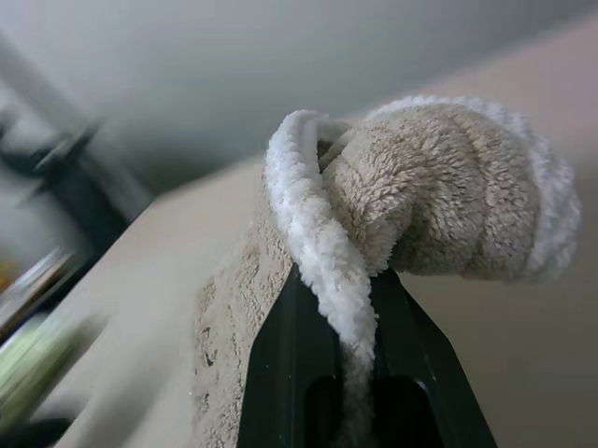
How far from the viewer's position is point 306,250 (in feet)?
0.224

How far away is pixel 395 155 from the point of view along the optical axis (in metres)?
0.077

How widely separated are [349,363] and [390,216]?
30mm

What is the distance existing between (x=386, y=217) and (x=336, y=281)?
1.8cm

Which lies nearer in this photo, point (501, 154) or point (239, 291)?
point (501, 154)

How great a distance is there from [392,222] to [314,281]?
0.83 inches

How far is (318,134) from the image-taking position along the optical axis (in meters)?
0.106

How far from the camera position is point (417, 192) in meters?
0.075

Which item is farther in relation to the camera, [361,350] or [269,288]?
[269,288]

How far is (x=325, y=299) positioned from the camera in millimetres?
64

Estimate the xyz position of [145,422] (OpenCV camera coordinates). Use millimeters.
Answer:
(-122, 163, 298)

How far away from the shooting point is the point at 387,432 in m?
0.061

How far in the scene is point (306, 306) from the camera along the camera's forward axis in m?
0.065

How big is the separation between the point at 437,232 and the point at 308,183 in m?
0.029

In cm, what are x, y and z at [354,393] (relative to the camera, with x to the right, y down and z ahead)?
(1.0, 2.8, 6.1)

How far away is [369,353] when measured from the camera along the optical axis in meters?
0.061

